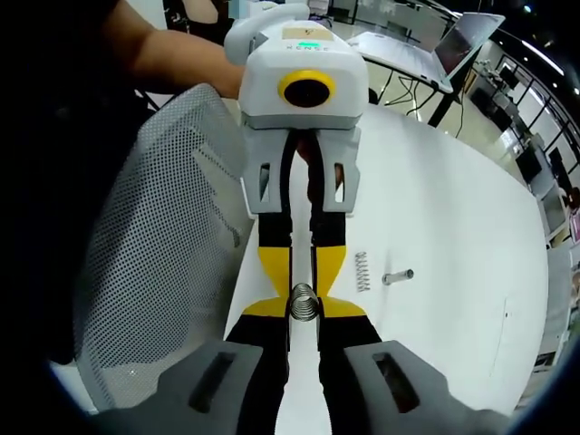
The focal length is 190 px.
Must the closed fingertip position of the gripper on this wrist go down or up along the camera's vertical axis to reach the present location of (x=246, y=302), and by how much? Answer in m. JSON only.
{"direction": "down", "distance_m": 0.047}

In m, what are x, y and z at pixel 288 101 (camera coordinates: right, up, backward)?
(-0.004, 0.056, -0.083)

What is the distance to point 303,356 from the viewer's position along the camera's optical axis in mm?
187

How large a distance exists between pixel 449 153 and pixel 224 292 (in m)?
0.563

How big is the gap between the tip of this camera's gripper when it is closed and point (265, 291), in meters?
0.113

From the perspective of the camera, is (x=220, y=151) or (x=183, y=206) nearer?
(x=183, y=206)

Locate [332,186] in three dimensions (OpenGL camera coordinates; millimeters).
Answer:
(23, 19, -126)

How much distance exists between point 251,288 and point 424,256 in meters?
0.257

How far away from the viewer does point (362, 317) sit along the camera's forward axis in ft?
0.254

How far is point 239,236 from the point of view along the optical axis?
0.905 ft

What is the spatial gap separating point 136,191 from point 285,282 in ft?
0.494

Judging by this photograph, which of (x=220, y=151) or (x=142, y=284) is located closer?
(x=142, y=284)

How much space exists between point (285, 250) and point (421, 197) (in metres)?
0.290

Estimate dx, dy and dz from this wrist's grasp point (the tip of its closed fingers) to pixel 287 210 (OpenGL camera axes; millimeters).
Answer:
(-11, 65, -6)

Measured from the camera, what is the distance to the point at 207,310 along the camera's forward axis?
21.2cm

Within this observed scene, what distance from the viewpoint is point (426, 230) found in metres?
0.264

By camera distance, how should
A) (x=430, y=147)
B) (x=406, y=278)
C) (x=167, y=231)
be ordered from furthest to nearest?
(x=430, y=147), (x=406, y=278), (x=167, y=231)

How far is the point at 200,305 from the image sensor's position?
0.668ft

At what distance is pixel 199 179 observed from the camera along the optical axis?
0.639 ft

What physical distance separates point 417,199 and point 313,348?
0.285 meters

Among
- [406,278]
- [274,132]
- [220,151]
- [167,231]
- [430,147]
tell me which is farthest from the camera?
[430,147]

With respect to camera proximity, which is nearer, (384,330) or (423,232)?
(384,330)

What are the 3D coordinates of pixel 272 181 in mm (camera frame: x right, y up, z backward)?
(-16, 22, -124)

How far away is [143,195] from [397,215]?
12.98 inches

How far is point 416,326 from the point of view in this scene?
0.655 feet

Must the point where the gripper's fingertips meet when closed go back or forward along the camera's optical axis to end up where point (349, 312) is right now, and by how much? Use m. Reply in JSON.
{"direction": "back", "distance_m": 0.041}

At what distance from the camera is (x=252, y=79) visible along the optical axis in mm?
73
